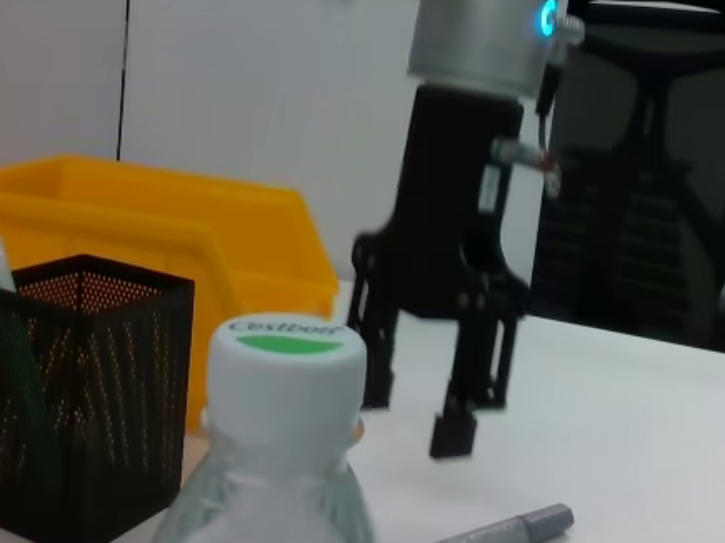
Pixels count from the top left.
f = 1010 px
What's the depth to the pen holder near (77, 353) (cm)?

42.4

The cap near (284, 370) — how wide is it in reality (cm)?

3.0

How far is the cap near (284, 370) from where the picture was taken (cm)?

18.8

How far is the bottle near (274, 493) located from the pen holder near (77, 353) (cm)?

25.5

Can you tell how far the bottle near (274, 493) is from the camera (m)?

0.191

